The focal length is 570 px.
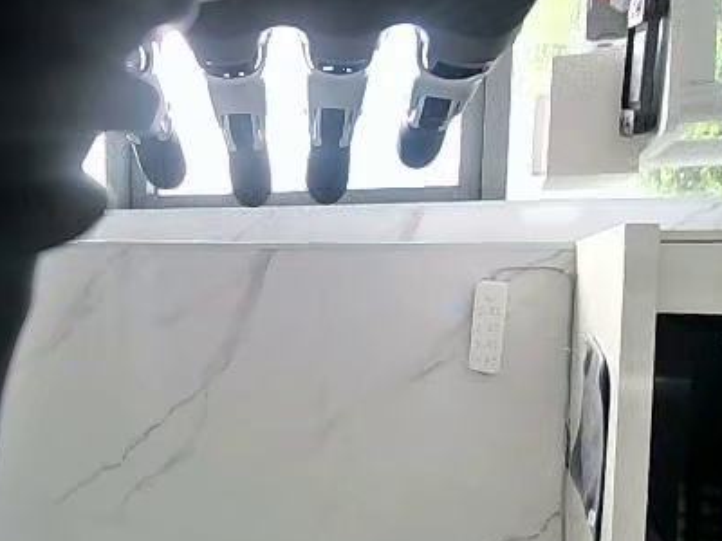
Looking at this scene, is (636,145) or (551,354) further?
(551,354)

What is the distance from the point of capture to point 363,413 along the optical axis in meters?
1.407

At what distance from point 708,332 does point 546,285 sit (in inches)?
20.85

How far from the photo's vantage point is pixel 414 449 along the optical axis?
1.383 m

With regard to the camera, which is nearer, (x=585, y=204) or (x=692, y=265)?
(x=692, y=265)

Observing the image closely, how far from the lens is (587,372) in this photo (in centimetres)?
99.9

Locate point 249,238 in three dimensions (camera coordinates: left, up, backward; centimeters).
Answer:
(29.8, 8.3, -150.0)

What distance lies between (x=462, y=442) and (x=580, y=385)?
32.8cm

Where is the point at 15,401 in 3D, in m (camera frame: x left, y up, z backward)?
(1.073, -0.411, -1.639)

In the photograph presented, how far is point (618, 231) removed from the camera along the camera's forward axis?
798 millimetres

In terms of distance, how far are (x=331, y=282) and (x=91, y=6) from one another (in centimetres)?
137.4

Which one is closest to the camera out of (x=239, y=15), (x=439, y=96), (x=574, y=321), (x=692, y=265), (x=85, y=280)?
(x=239, y=15)

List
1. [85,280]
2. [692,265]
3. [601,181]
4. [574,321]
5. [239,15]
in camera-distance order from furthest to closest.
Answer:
[85,280] > [574,321] > [601,181] > [692,265] > [239,15]

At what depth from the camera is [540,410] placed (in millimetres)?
1317

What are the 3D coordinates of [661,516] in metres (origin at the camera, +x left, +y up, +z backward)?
(-0.385, -0.320, -0.793)

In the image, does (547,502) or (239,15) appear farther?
(547,502)

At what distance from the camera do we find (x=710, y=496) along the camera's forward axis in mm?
779

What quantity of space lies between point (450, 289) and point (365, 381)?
305 mm

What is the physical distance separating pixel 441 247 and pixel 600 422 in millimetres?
575

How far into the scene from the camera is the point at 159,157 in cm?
18.4

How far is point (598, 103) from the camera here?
3.214ft

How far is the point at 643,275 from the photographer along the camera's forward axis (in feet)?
2.498

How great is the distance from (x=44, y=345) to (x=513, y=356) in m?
1.331
